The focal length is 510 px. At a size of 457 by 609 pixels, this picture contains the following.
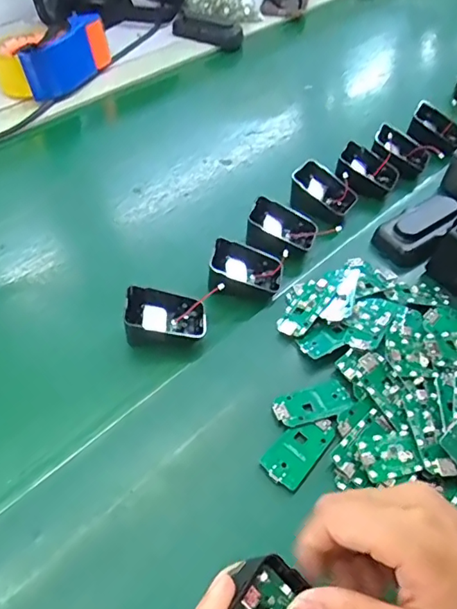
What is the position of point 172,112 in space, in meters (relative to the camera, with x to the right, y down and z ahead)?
(-0.089, -0.305, 0.813)

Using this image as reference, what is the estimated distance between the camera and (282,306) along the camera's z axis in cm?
46.4

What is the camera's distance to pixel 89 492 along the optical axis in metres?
0.350

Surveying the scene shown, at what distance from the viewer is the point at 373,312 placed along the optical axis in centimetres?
44.1

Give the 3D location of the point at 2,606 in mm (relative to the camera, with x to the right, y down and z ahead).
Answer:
(-138, 184, 304)

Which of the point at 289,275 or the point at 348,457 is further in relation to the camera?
the point at 289,275

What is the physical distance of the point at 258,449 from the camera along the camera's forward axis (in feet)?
1.229

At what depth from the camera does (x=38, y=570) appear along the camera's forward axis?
1.043 ft

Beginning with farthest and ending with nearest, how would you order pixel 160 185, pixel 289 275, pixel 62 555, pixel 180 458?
pixel 160 185
pixel 289 275
pixel 180 458
pixel 62 555

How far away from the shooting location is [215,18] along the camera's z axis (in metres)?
0.841

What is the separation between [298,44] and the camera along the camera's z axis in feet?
2.919

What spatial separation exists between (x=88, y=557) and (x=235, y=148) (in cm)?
48.1

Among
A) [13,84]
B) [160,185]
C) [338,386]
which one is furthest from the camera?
[13,84]

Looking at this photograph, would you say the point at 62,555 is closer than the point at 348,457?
Yes

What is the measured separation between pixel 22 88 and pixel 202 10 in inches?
14.07

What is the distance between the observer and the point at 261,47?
84.5 cm

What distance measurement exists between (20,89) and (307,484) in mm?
592

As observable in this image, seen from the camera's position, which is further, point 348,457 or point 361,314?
point 361,314

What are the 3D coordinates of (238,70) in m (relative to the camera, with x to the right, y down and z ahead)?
(0.016, -0.378, 0.832)

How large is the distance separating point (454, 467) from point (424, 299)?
164 millimetres

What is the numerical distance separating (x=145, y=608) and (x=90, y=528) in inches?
2.44

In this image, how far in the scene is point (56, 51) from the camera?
2.190 feet

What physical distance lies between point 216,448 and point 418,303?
230 mm
